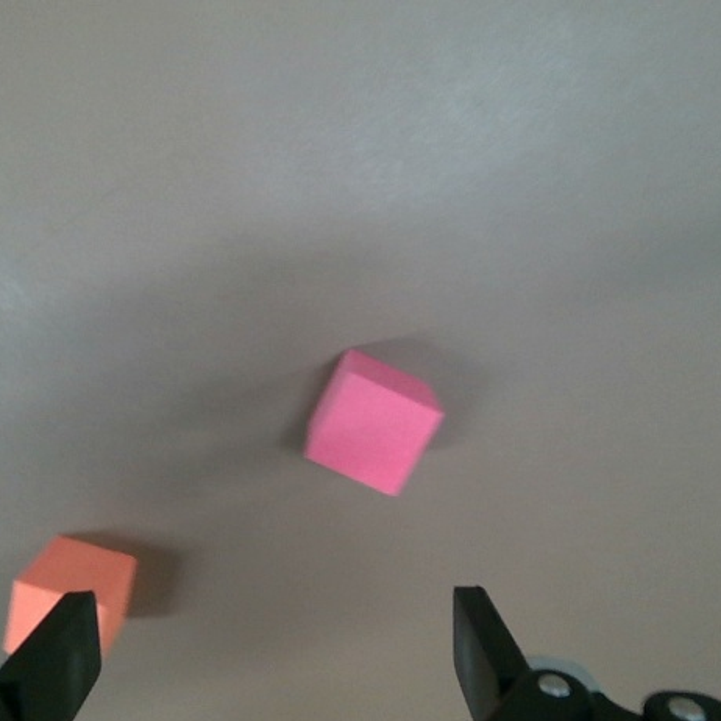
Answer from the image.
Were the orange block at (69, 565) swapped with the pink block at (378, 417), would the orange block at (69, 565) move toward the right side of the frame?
yes
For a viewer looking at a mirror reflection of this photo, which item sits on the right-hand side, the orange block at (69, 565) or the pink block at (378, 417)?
the orange block
